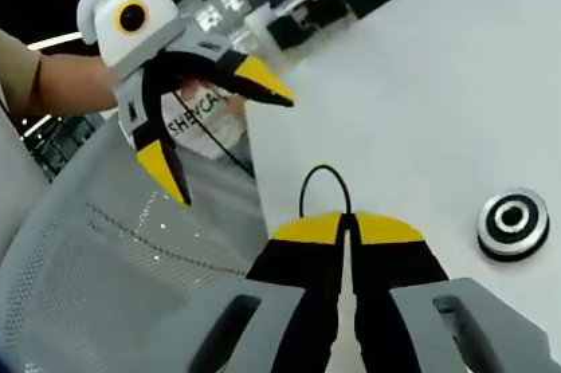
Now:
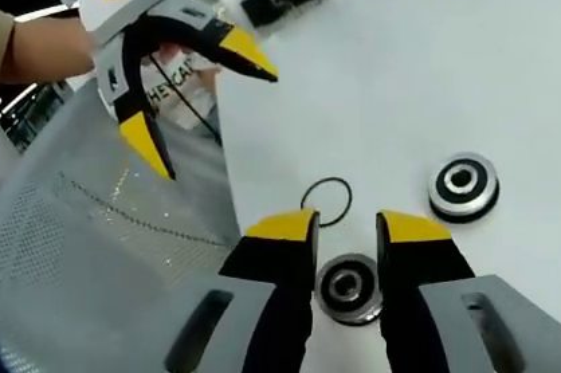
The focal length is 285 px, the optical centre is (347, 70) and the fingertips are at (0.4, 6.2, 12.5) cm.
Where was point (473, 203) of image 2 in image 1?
[524, 241]
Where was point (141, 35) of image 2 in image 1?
[160, 70]
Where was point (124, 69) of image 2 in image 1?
[143, 101]
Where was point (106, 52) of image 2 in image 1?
[127, 87]
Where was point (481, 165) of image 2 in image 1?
[531, 201]
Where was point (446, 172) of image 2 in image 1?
[496, 210]
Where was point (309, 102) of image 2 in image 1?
[343, 131]
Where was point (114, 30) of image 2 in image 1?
[134, 65]
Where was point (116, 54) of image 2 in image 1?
[136, 88]
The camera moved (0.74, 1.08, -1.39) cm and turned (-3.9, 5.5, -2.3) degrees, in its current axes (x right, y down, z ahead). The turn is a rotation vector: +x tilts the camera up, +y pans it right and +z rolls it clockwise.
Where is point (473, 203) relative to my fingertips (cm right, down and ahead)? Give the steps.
Same point in image 1: (524, 241)
Lens distortion: too large to triangulate
Depth by eye ≈ 13.2 cm
Right of the camera ≈ 6.8 cm
Down from the camera ≈ 7.2 cm
Offset = (right, down, depth) − fingertips = (6.8, 7.2, 13.2) − (0.4, 6.2, 12.5) = (6.4, 1.0, 0.7) cm
Between the fingers? no
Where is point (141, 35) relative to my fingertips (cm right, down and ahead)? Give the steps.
Same point in image 1: (160, 70)
Lens distortion: too large to triangulate
Depth by eye ≈ 19.7 cm
Right of the camera ≈ -17.7 cm
Down from the camera ≈ -3.0 cm
Offset = (right, down, depth) − fingertips = (-17.7, -3.0, 19.7) − (0.4, 6.2, 12.5) = (-18.1, -9.2, 7.2) cm
Between the fingers? no
